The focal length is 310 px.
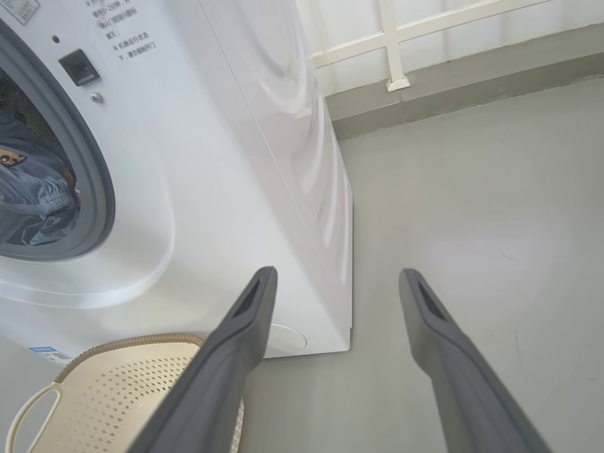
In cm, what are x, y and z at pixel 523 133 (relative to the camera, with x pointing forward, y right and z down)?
(69.9, 54.0, -22.6)

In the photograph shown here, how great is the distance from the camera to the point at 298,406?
432 mm

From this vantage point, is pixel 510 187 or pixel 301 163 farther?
pixel 510 187

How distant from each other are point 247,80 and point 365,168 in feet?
1.970

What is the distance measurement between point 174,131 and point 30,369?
815mm

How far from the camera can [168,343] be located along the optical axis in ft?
1.471

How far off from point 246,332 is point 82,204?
1.076ft

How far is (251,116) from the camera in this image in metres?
0.264

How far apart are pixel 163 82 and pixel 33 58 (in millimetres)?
108

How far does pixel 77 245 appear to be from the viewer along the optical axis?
373 millimetres

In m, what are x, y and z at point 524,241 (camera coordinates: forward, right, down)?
(0.481, 0.371, 0.026)

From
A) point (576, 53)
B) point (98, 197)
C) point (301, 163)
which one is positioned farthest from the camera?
point (576, 53)

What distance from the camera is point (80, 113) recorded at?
0.258m

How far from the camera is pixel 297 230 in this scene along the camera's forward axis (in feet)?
1.056

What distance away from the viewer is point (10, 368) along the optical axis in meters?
0.746

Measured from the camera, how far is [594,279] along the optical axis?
1.284 ft

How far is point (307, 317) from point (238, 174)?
214 millimetres

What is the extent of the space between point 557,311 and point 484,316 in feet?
0.306

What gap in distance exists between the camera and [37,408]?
45.8 cm

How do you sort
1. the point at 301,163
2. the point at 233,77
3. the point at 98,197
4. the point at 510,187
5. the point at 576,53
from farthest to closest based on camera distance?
the point at 576,53 → the point at 510,187 → the point at 301,163 → the point at 98,197 → the point at 233,77

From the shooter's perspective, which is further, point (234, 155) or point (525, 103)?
point (525, 103)

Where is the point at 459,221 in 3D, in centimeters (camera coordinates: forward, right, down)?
(56.7, 30.3, -0.8)

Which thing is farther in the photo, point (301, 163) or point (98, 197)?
point (301, 163)
